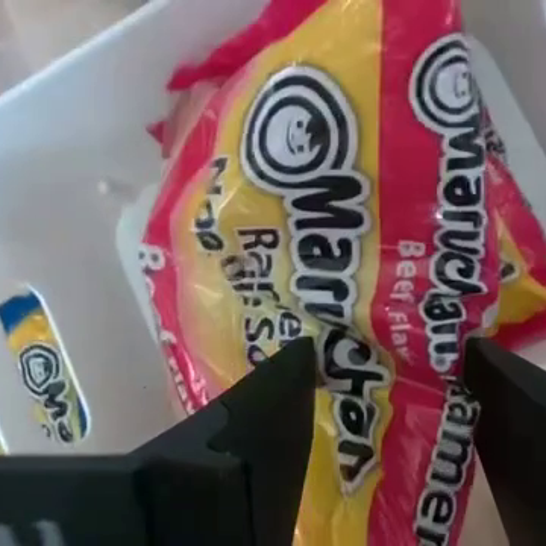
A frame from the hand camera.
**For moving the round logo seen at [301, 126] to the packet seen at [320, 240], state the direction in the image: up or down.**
down

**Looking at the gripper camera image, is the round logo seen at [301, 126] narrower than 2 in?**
yes

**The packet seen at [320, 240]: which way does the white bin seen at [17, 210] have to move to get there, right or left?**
right

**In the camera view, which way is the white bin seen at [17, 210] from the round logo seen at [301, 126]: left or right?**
left

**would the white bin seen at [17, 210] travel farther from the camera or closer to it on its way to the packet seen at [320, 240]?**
closer

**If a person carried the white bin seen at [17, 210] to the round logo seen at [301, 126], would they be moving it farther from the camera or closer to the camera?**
closer

